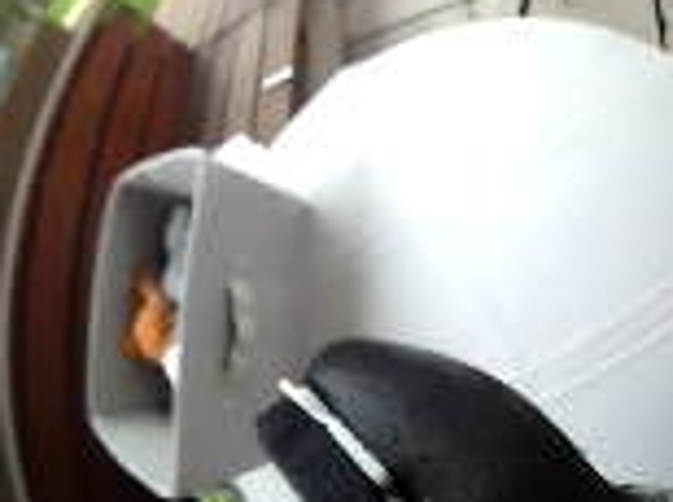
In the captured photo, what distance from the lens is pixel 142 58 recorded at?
1172 mm

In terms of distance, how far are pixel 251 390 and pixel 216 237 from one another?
159 mm

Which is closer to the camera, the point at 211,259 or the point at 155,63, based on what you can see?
the point at 211,259

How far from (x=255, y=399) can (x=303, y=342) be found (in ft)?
0.280

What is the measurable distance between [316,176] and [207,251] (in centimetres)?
18.6

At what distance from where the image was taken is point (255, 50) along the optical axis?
3.716 ft

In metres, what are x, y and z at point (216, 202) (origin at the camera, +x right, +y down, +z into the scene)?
(-0.109, -0.042, 0.295)

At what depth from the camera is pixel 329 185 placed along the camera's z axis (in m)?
0.408

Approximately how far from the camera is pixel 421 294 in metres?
0.332

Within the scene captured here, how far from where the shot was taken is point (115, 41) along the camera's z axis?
3.501ft

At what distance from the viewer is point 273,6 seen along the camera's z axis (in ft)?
3.813

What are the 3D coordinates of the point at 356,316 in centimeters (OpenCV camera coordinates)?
(2.1, 7.0, 36.2)

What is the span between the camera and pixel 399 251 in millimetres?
350

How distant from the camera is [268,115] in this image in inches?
39.65

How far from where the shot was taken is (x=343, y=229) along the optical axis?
0.387 metres

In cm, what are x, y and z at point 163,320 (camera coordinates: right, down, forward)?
(-22.4, 9.8, 41.5)

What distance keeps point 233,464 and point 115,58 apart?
1491mm

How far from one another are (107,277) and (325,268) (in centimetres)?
30.7

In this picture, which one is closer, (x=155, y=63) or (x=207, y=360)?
(x=207, y=360)

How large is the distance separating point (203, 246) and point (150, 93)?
130.6 cm
